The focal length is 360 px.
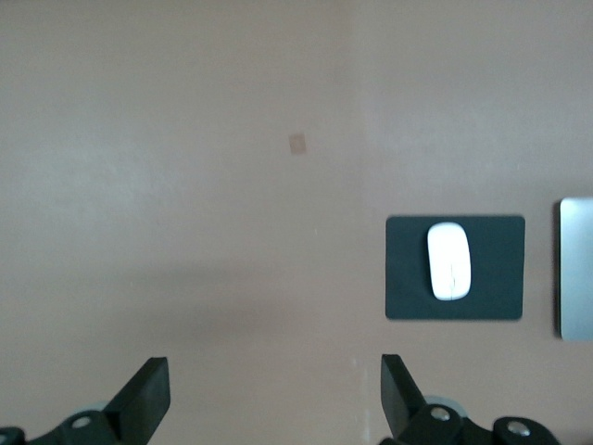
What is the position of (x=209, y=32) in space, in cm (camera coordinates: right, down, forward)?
(-13.7, -29.5, 54.4)

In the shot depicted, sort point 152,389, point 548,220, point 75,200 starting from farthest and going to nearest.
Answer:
point 75,200, point 548,220, point 152,389

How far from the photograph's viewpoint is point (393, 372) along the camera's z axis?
0.132 m

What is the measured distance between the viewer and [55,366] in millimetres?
591

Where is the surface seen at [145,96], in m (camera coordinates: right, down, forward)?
(-0.239, -0.202, 0.555)

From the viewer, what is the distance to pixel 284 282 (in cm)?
56.1

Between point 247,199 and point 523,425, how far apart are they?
49.2 cm

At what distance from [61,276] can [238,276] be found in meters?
0.293

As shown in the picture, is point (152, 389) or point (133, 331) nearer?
point (152, 389)

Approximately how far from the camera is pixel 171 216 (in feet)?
1.853

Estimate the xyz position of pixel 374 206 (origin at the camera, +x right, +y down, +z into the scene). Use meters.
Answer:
(0.115, -0.031, 0.547)

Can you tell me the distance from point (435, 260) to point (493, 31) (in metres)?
0.348

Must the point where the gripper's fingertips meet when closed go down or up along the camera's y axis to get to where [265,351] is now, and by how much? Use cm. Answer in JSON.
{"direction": "down", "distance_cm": 13.7}

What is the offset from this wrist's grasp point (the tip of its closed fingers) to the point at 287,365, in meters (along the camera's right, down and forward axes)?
(-0.008, 0.159, 0.405)

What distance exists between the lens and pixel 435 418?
10.2cm

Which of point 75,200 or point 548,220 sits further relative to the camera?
point 75,200

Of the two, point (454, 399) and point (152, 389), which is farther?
point (454, 399)

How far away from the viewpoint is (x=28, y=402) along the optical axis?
59.8cm

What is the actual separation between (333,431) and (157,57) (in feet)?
2.135

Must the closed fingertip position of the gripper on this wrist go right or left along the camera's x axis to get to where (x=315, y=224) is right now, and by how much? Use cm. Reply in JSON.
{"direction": "right", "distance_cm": 3.5}

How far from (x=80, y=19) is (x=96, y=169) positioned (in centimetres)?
23.1

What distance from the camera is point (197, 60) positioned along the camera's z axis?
0.548 metres

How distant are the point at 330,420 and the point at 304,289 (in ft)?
0.709

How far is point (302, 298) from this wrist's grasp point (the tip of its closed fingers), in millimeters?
401

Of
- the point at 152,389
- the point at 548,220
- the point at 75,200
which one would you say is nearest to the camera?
the point at 152,389

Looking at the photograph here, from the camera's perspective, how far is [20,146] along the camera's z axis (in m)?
0.572

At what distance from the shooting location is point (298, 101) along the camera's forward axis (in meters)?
0.543
